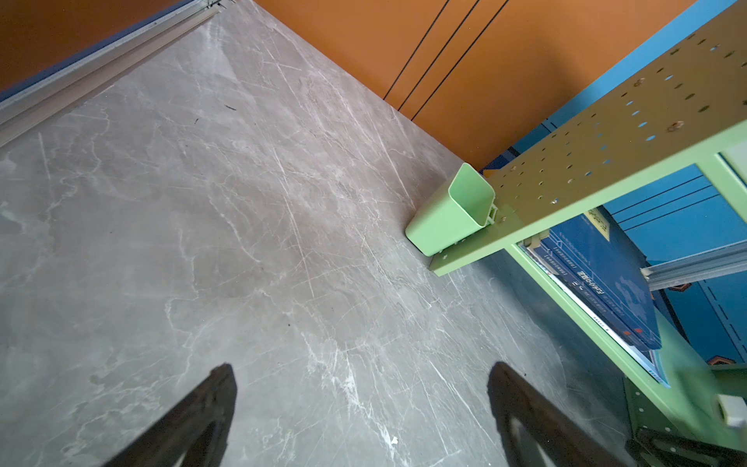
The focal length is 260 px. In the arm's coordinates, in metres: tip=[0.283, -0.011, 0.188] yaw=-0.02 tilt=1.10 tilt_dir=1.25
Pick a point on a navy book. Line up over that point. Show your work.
Navy book: pixel (590, 242)
Where the gripper would land: (257, 393)
Gap right in the image ≈ 0.341 m
Gap up in the image ≈ 0.151 m
Image right, in the arm's axes = (cos(yaw), sin(yaw)) = (cos(-0.02), sin(-0.02)) = (1.000, -0.020)
Image up, in the arm's axes = (-sin(yaw), cos(yaw)) = (0.020, 1.000)
Move = gap right × image right + gap up × image up = 0.341 × (1.000, -0.020) + 0.151 × (0.020, 1.000) = (0.344, 0.144) m
Goal = tip + move = (0.283, -0.011) + (0.344, 0.144) = (0.627, 0.133) m
Distance to move = √(0.344² + 0.144²) = 0.373 m
Lined up already (within 0.02 m)? 0.373 ≥ 0.02, so no
